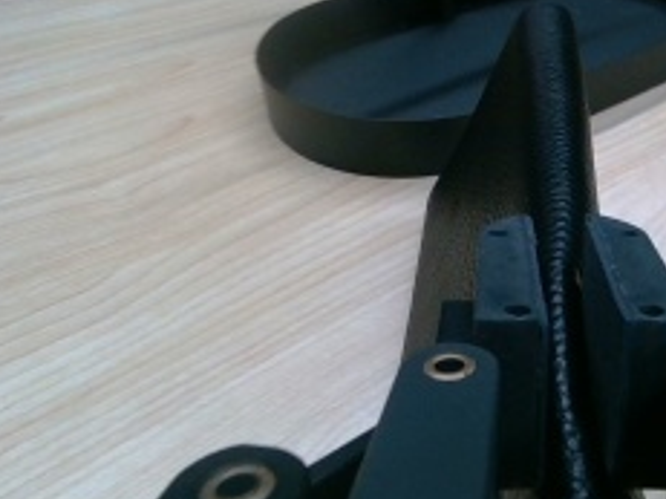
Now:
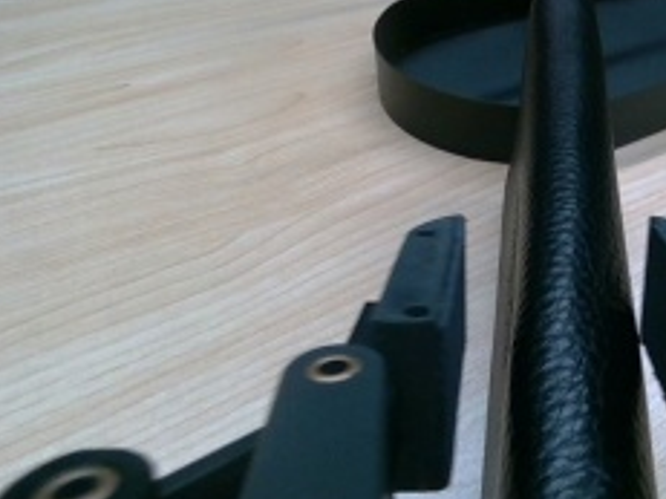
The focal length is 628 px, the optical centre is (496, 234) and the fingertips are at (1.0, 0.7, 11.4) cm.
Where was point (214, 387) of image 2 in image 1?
[82, 433]
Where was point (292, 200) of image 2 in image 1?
[174, 230]
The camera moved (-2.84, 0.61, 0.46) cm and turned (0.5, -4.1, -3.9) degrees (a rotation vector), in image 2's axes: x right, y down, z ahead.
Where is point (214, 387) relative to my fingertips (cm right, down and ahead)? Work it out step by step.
Same point in image 1: (82, 433)
Lens distortion: small
Without the rotation = (82, 433) rotated by (-0.5, 4.1, 3.9) degrees = (131, 404)
Disparity in x = 131 - 214 = -83 px
Pixels from centre = 131 - 496 = -365 px
Depth = (focal length * move right - pixels from centre * move ahead) / disparity = (628 * (-2.84) - (-365) * 0.46) / (-83) = (-1783.52 - (-167.9)) / (-83) = -1615.62 / (-83) = 19.5 cm
Right of the camera = (x - centre x) * depth / focal length = (214 - 496) * 19.5 / 628 = -8.8 cm
Down from the camera = (y - centre y) * depth / focal length = (387 - 234) * 19.5 / 628 = 4.8 cm
Offset = (right, down, depth) - fingertips = (-8.8, 4.8, 19.5) - (1.0, 0.7, 11.4) = (-9.8, 4.1, 8.1) cm
Between the fingers? no
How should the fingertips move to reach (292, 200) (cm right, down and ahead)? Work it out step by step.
Same point in image 1: (174, 230)
Lens distortion: small
Without the rotation = (174, 230) rotated by (-0.5, 4.1, 3.9) degrees = (230, 216)
Disparity in x = 230 - 292 = -62 px
Pixels from centre = 230 - 496 = -266 px
Depth = (focal length * move right - pixels from centre * move ahead) / disparity = (628 * (-2.84) - (-266) * 0.46) / (-62) = (-1783.52 - (-122.36)) / (-62) = -1661.16 / (-62) = 26.8 cm
Right of the camera = (x - centre x) * depth / focal length = (292 - 496) * 26.8 / 628 = -8.7 cm
Down from the camera = (y - centre y) * depth / focal length = (200 - 234) * 26.8 / 628 = -1.5 cm
Offset = (right, down, depth) - fingertips = (-8.7, -1.5, 26.8) - (1.0, 0.7, 11.4) = (-9.7, -2.2, 15.4) cm
Between the fingers? no
